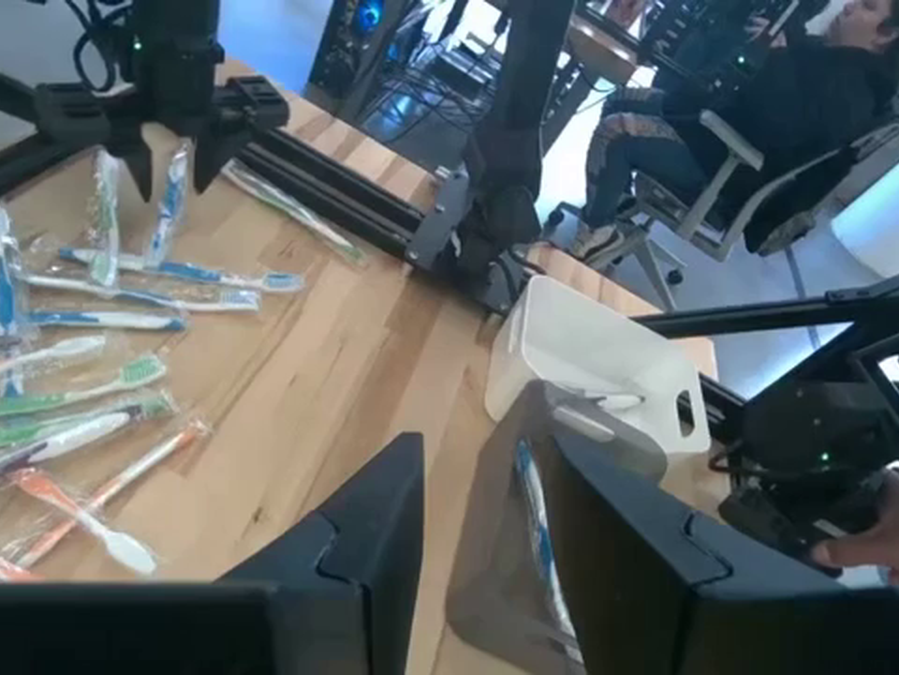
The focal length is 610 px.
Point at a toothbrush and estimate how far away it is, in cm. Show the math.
Location: (128, 552)
Opposite edges: (18, 473), (154, 569)
Apparent span = √((154 - 18)² + (569 - 473)²) = 166 px
True span ≈ 9.6 cm
Distance = focal length · true span / apparent span = 610 · 9.6 / 166 = 35.3 cm
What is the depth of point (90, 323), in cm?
43.2
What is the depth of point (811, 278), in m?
3.466
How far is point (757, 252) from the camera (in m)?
2.146
